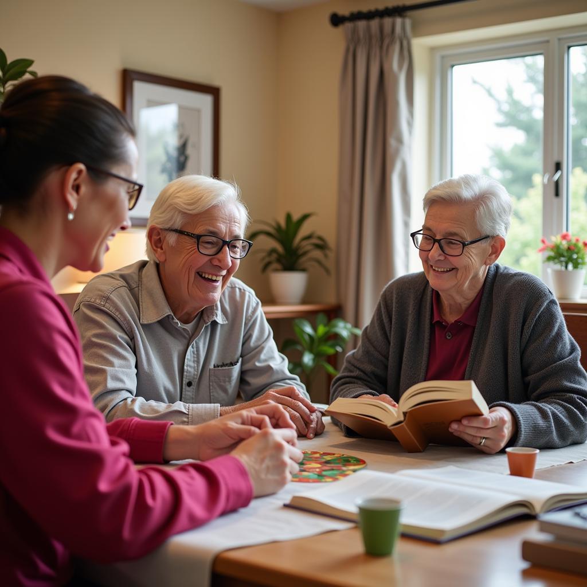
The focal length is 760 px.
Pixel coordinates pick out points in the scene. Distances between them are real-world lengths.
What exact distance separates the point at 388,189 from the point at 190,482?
3339 mm

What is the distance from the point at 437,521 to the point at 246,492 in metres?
0.29

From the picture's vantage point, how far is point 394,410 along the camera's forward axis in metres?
1.67

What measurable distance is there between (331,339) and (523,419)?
9.50 feet

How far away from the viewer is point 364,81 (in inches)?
171

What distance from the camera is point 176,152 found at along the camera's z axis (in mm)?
4301

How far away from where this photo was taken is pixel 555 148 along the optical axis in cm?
411

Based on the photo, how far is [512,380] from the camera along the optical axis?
1.91m

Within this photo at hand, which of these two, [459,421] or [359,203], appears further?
[359,203]

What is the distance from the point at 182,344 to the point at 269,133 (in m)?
3.13

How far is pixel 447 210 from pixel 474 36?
2.52 m

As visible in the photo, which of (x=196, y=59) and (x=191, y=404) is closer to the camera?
(x=191, y=404)

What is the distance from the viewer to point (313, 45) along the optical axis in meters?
4.73

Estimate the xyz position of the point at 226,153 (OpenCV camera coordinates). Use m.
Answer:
(-0.40, -0.85, 4.62)

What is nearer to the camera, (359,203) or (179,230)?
(179,230)

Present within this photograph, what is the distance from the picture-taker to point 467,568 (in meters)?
0.97

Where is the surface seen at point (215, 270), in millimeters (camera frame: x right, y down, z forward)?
(-203, -61, 2000)

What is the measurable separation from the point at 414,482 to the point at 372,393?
0.67 metres

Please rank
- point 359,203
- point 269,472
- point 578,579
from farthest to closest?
point 359,203 > point 269,472 > point 578,579

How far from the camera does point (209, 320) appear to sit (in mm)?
2041

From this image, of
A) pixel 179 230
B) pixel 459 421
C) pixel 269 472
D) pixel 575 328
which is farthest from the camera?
pixel 575 328

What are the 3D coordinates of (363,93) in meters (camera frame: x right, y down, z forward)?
(0.40, -1.14, 4.34)

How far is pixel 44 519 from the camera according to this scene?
978 millimetres
